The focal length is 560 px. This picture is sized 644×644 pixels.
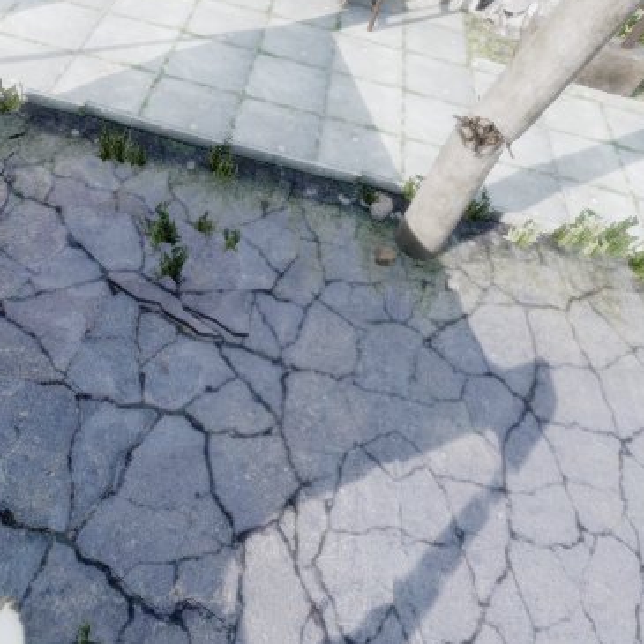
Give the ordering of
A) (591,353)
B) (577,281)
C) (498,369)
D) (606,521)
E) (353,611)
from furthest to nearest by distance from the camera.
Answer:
(577,281), (591,353), (498,369), (606,521), (353,611)

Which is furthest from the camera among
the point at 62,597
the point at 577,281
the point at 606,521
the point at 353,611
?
the point at 577,281

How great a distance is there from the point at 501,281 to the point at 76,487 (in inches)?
169

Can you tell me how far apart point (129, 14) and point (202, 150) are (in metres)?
2.65

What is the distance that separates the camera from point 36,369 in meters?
4.15

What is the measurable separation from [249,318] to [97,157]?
2.33 metres

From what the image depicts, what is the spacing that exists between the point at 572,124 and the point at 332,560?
262 inches

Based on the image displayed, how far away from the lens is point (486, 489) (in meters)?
4.61

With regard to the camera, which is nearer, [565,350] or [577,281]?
[565,350]

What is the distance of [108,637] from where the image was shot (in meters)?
3.47

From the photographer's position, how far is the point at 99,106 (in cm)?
555

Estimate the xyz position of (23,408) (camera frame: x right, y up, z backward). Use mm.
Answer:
(-2122, -596, -3955)

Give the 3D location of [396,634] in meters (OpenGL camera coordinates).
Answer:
(0.45, -1.97, -3.93)

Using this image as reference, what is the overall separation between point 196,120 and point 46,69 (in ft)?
5.88

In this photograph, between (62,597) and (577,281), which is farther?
(577,281)

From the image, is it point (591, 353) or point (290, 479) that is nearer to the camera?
point (290, 479)

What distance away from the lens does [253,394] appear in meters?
4.51

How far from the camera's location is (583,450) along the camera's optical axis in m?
5.03

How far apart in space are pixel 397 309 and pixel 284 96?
315 centimetres

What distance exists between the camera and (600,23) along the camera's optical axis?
3.61 meters

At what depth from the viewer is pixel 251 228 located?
5292 mm

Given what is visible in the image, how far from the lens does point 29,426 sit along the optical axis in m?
3.92

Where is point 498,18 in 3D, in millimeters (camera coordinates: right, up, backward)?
(2842, 4939, -8849)
